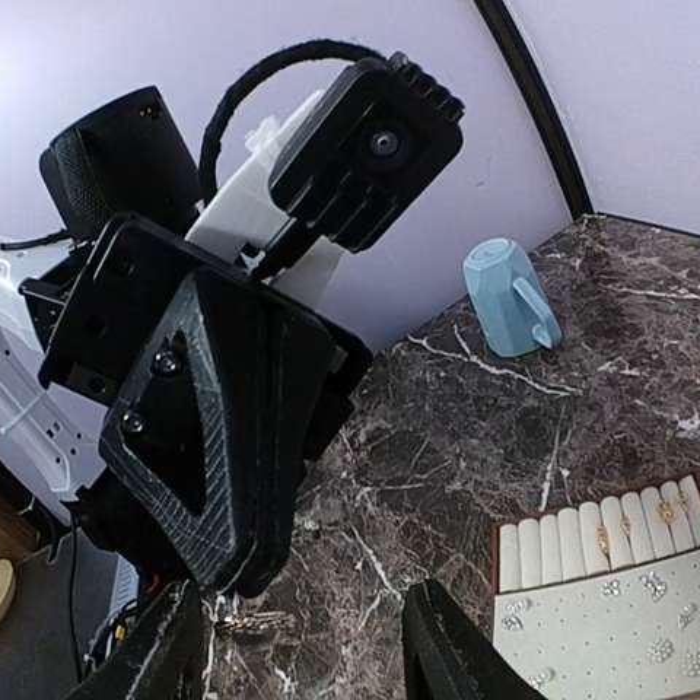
Query: How far away does the blue cup sit from the point where this was shot (cm)? Reply in plain English.
Result: The estimated depth of the blue cup from the camera is 47.0 cm.
Query: I need to point straight at the cream-lined tray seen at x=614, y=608. How much left/right, how much up/down (cm)? Reply in plain English.
Result: To point right at the cream-lined tray, I need to shift 18.2 cm right and 14.6 cm down.
Query: Relative to the TCP, is the blue cup off to the right? True or false?
Result: true
